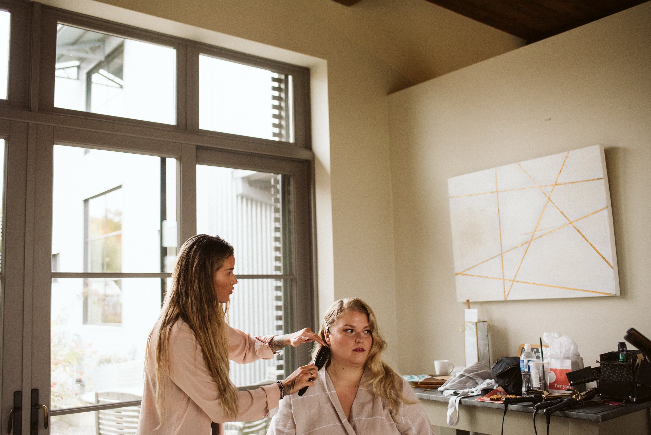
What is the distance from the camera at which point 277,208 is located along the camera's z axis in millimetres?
3832

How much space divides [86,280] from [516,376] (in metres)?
2.25

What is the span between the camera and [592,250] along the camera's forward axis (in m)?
2.96

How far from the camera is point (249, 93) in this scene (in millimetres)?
3803

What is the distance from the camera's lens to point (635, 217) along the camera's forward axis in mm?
2850

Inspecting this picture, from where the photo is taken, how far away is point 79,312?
2.95m

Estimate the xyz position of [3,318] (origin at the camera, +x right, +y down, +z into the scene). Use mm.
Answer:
(-1517, 475, 2678)

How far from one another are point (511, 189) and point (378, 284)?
113cm

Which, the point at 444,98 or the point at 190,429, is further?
the point at 444,98

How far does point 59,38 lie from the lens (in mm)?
3064

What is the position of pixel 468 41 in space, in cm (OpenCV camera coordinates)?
(117, -144, 466)

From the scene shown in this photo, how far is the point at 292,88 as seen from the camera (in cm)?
396

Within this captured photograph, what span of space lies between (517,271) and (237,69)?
2.18m

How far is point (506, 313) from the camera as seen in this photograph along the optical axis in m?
3.36

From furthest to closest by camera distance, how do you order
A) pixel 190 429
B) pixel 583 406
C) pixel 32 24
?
pixel 32 24, pixel 583 406, pixel 190 429

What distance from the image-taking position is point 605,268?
2912mm

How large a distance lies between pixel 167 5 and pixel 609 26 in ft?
7.97

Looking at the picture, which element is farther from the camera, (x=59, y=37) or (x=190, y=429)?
(x=59, y=37)

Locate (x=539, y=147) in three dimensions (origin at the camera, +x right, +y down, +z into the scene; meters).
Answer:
(1.23, -0.40, 3.28)

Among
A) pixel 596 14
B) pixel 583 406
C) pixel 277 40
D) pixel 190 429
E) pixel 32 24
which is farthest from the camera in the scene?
pixel 596 14

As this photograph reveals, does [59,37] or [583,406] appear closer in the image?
[583,406]

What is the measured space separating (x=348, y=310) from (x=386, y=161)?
1.91m

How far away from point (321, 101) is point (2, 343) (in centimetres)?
238
